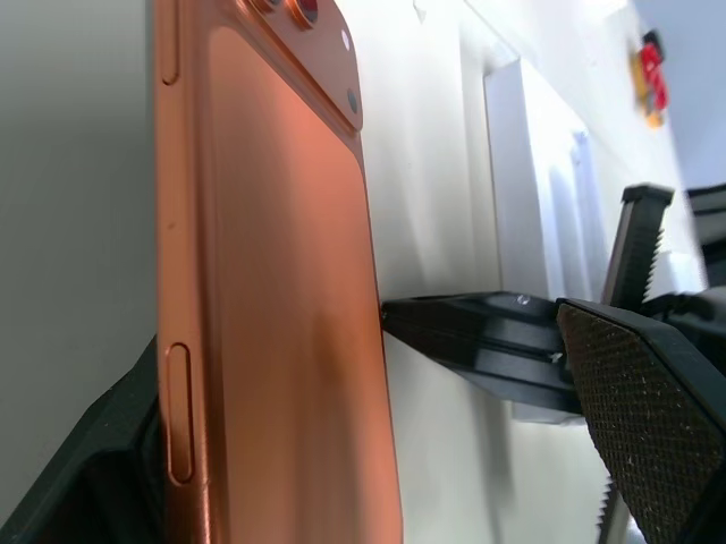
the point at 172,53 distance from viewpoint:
6 cm
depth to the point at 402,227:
17 cm
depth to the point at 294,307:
9 cm
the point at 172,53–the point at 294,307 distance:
5 cm
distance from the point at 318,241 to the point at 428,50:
14 cm
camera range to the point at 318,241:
10 cm
